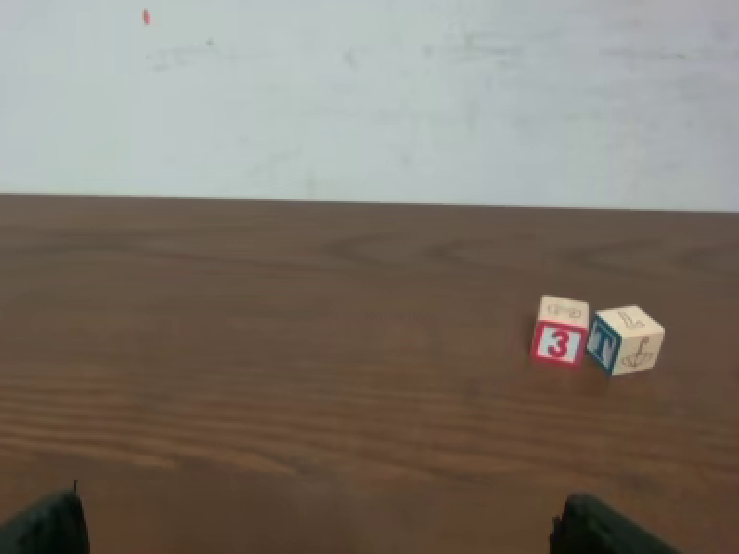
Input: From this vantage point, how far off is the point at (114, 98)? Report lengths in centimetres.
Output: 55.8
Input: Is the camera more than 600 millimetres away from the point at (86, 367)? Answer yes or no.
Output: no
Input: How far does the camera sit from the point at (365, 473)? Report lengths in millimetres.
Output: 316
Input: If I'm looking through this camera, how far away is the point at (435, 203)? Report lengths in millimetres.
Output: 605
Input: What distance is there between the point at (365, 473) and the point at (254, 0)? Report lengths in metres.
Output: 0.392
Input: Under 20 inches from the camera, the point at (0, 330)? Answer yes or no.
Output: yes
